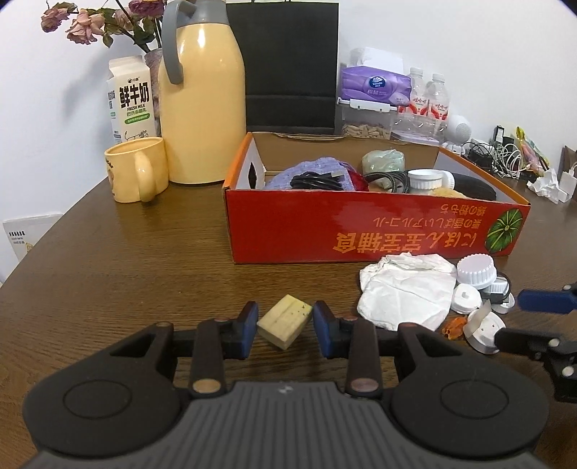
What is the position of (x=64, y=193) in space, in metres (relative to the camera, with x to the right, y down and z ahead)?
(-0.699, -0.152, 0.621)

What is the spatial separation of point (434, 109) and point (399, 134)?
0.154 meters

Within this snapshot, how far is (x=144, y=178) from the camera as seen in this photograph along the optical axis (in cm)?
29.9

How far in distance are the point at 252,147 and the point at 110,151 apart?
22.7cm

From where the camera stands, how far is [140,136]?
422 mm

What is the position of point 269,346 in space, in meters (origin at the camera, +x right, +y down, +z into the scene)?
(-0.011, 0.068, 0.167)

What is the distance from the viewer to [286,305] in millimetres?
160

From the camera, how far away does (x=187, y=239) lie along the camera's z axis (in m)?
0.269

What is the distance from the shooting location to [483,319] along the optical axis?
0.165m

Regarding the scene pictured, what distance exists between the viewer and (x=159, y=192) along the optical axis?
36.9 centimetres

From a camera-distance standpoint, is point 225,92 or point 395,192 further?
point 225,92

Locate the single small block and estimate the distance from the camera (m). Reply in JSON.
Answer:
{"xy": [284, 321], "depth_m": 0.150}

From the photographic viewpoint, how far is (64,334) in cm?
15.4

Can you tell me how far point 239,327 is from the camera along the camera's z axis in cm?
10.6

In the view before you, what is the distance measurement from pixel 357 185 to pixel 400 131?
1.246 feet

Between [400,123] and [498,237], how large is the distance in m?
0.431

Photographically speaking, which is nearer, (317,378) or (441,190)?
(317,378)

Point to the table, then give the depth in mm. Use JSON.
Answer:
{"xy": [126, 274], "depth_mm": 219}

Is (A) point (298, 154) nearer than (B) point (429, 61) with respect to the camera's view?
Yes
